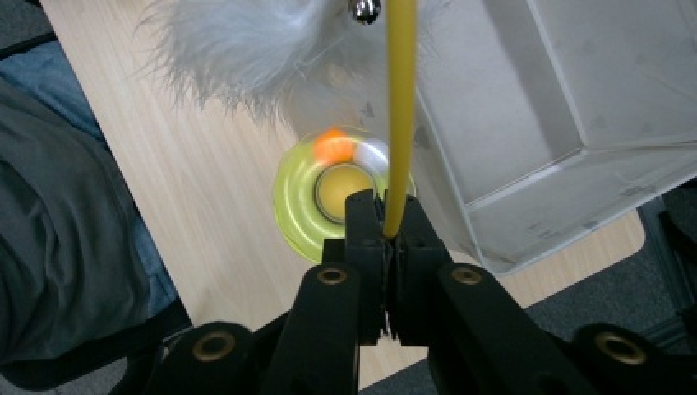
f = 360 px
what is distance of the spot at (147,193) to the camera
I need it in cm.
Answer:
It's about 42.2cm away.
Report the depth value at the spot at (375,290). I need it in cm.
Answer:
Approximately 8.4cm.
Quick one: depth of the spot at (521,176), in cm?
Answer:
It's about 46.9cm away.
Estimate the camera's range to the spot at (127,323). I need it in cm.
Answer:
I'd estimate 49.9cm.
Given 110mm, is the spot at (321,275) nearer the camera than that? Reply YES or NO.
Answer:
YES.
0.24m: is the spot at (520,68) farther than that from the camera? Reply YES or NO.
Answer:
YES.
